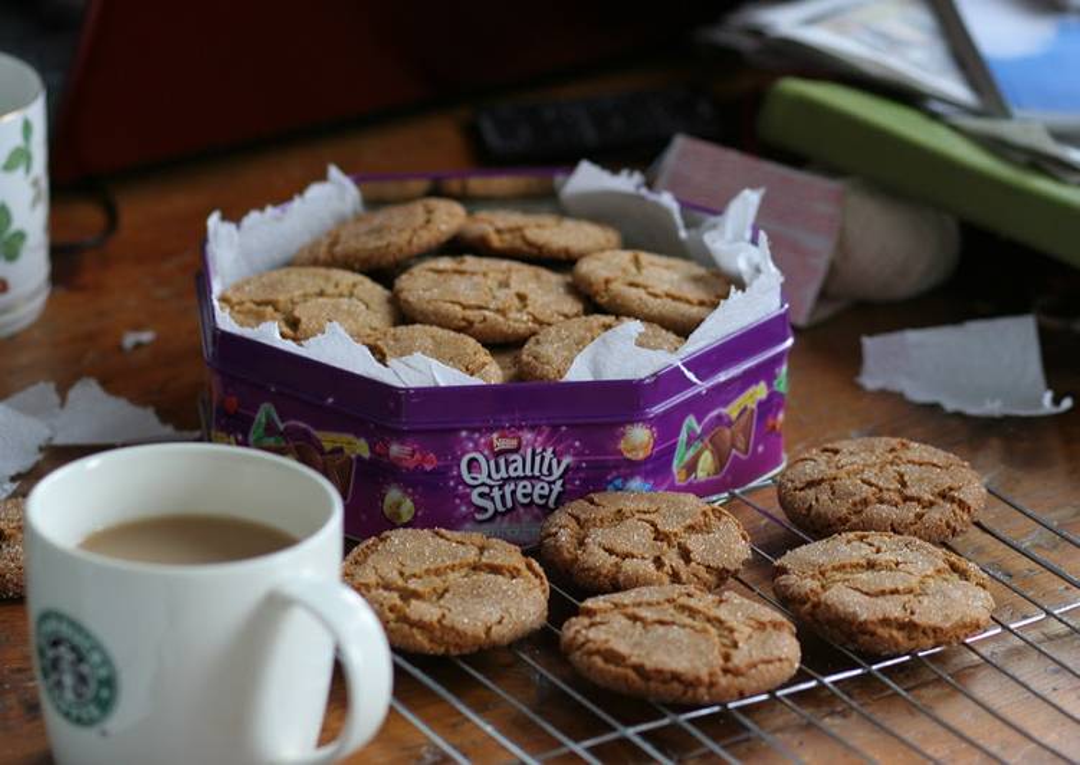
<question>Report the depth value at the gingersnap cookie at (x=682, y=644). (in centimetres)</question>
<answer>approx. 82.5 centimetres</answer>
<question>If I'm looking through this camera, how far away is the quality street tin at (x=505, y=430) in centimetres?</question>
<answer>approx. 90.6 centimetres</answer>
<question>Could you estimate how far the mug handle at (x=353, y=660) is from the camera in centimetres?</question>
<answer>approx. 73.1 centimetres</answer>
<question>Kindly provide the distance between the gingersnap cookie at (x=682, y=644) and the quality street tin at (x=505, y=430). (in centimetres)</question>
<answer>approx. 12.1 centimetres</answer>
